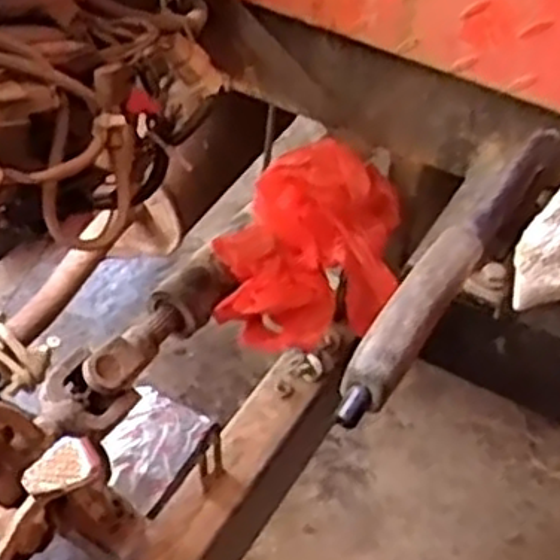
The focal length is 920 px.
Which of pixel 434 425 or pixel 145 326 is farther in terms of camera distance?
pixel 434 425

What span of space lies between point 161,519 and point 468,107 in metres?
0.378

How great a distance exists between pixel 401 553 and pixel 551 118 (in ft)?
1.845

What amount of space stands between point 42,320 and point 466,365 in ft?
1.379

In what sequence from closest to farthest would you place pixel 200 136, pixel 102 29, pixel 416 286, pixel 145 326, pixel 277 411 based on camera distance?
pixel 416 286
pixel 102 29
pixel 145 326
pixel 277 411
pixel 200 136

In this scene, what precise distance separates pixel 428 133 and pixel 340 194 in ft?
0.269

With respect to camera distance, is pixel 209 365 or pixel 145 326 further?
pixel 209 365

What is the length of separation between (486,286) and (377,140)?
0.666 ft

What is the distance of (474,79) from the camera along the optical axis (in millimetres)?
651

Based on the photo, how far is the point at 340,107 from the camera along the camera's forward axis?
29.78 inches

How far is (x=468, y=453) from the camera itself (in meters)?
1.154

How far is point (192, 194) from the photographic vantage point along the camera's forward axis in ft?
2.981

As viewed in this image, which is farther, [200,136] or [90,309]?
[90,309]

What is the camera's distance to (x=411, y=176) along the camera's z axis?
2.503 ft

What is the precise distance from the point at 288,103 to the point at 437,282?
349 millimetres

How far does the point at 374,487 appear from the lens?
1.082 meters

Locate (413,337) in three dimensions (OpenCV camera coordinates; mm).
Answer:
(65, 28, 447)

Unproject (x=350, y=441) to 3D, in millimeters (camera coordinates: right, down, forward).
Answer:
(85, 194, 1094)

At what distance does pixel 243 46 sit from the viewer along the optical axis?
28.98 inches

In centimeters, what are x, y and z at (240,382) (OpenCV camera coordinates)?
(-5.1, 13.3, 118.4)

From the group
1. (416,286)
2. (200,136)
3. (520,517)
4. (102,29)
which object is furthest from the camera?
(520,517)

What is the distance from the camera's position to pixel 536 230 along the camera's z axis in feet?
1.523

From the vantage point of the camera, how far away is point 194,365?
1.188 metres
